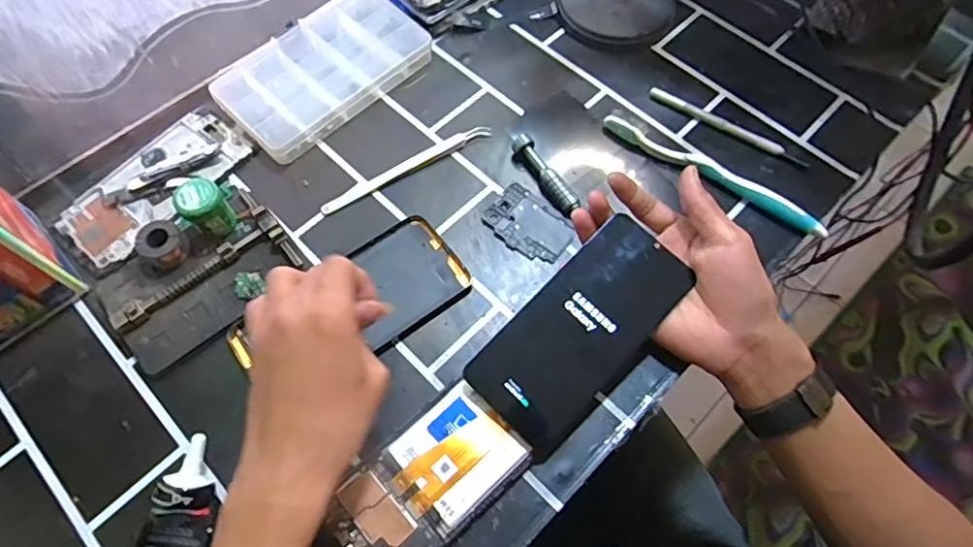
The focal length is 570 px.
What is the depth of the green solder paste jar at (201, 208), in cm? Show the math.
Edges: (182, 183), (232, 232)
Real size across the line of sight ~ 5.0 cm
Apparent size = sqrt((232 - 182)**2 + (232 - 183)**2) = 70 px
Depth = focal length * real size / apparent size = 570 * 5.0 / 70 = 40.7 cm
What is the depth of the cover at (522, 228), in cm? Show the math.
Edges: (488, 199), (563, 254)
Real size across the line of sight ~ 7.1 cm
Apparent size = sqrt((563 - 488)**2 + (254 - 199)**2) = 93 px
Depth = focal length * real size / apparent size = 570 * 7.1 / 93 = 43.5 cm
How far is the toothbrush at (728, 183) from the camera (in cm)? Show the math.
Edges: (603, 118), (828, 232)
Real size across the line of sight ~ 19.8 cm
Apparent size = sqrt((828 - 603)**2 + (232 - 118)**2) = 252 px
Depth = focal length * real size / apparent size = 570 * 19.8 / 252 = 44.8 cm
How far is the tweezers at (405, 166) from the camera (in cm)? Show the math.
Edges: (320, 209), (488, 128)
Real size across the line of sight ~ 15.1 cm
Apparent size = sqrt((488 - 320)**2 + (209 - 128)**2) = 187 px
Depth = focal length * real size / apparent size = 570 * 15.1 / 187 = 46.0 cm
